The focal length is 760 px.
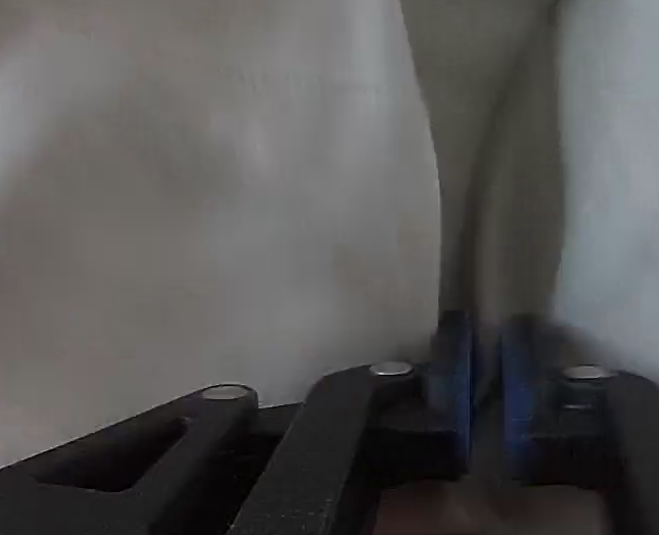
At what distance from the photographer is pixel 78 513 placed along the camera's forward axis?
7.0 cm

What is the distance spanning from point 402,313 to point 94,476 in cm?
7.2

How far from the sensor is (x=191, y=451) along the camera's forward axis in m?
0.083

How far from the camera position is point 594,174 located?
0.159 meters

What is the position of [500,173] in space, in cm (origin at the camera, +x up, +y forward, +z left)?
(2.0, 15.7, -3.6)

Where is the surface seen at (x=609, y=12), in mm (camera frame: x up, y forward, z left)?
(63, 172, -68)

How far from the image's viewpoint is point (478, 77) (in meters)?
0.161

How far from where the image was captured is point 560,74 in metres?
0.168

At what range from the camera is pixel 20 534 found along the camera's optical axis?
67 mm

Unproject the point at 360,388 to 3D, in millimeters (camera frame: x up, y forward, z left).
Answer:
(-16, 98, -4)

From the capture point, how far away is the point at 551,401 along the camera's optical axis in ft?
0.320

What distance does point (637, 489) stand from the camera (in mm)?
68

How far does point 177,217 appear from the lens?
137mm
